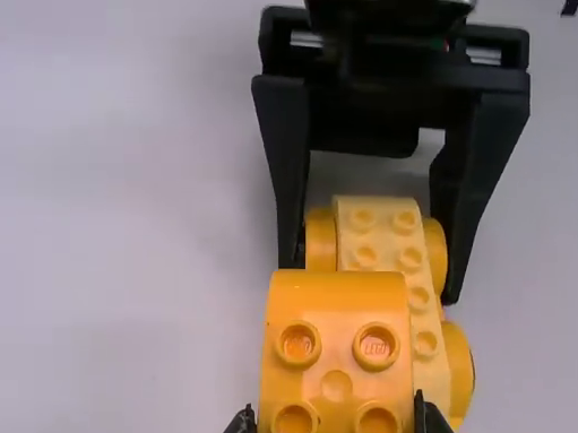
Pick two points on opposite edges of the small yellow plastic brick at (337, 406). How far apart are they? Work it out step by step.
True size ≈ 3.1 cm
Edges: (259, 406), (412, 406)
Size in pixels = 412 − 259 = 153 px
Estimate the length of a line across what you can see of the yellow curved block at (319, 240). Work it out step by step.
True size ≈ 1.1 cm
Edges: (305, 240), (335, 240)
Size in pixels = 335 − 305 = 30 px
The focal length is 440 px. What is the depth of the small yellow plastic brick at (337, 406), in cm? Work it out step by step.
Depth = focal length × true size / size in pixels = 440 × 3.1 / 153 = 8.9 cm
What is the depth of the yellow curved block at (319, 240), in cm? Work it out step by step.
Depth = focal length × true size / size in pixels = 440 × 1.1 / 30 = 16.1 cm
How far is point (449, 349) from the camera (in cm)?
14.9
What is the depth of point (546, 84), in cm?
28.3
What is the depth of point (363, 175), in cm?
22.9
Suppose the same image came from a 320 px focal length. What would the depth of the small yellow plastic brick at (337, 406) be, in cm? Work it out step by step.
Depth = focal length × true size / size in pixels = 320 × 3.1 / 153 = 6.5 cm
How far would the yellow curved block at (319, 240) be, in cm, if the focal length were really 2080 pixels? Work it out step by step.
Depth = focal length × true size / size in pixels = 2080 × 1.1 / 30 = 76.3 cm
